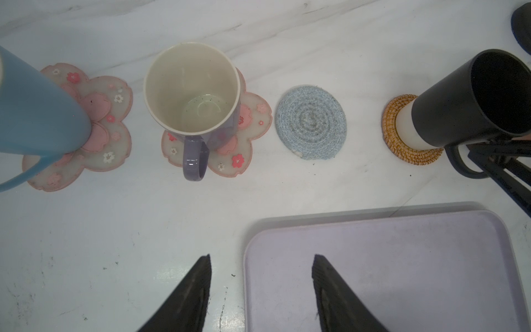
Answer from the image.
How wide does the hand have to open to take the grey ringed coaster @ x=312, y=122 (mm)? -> 108 mm
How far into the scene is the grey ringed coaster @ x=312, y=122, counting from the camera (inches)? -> 10.7 in
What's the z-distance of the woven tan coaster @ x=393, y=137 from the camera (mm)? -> 282 mm
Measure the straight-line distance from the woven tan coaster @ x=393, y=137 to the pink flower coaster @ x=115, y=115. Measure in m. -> 0.395 m
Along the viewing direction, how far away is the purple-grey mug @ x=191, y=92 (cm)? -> 24.3 cm
